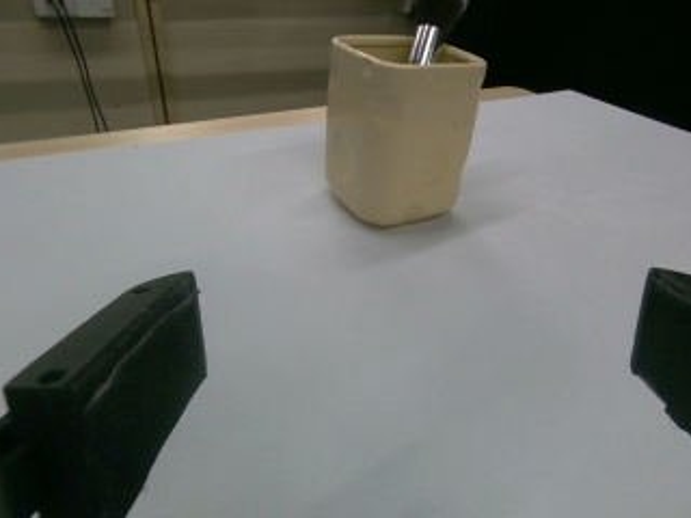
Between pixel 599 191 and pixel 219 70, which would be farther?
pixel 219 70

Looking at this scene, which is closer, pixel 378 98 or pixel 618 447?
pixel 618 447

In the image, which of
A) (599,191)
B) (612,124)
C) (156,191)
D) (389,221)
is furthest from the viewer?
(612,124)

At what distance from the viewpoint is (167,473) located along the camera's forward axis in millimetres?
173

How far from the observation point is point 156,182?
13.98 inches

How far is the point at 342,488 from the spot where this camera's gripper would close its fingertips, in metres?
0.098

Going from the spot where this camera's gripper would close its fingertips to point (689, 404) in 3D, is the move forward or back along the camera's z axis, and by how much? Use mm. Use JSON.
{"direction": "back", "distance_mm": 37}

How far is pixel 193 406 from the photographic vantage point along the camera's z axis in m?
0.197

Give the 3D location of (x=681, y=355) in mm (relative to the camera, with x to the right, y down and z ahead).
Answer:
(58, 17, 77)

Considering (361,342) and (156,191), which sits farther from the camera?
(156,191)

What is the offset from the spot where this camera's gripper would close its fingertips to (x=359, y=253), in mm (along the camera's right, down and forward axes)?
(-7, -11, 184)

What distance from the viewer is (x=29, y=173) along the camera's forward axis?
13.83 inches

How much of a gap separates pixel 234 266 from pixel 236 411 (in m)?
0.101

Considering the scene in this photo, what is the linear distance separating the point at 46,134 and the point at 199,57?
1.554 ft

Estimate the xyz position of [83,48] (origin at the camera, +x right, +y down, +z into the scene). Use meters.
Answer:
(-0.675, -0.543, 1.240)

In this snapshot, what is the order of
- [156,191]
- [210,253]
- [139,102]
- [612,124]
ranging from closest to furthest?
1. [210,253]
2. [156,191]
3. [612,124]
4. [139,102]

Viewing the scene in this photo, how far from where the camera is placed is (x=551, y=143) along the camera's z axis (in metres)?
0.485

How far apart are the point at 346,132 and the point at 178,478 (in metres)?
0.214

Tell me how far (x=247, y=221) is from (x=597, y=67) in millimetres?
1135

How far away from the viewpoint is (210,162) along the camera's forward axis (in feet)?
1.268

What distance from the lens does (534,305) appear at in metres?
0.264

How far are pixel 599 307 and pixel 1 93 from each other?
1418mm

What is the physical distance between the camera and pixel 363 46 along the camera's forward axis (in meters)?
0.316

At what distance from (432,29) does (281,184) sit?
0.154 metres

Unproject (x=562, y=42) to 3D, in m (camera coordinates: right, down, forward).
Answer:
(0.569, -0.569, 1.190)

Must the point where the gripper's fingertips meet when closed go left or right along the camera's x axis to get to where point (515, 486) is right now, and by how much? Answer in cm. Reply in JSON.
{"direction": "right", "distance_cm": 4.9}

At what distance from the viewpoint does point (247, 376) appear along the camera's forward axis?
21.2cm
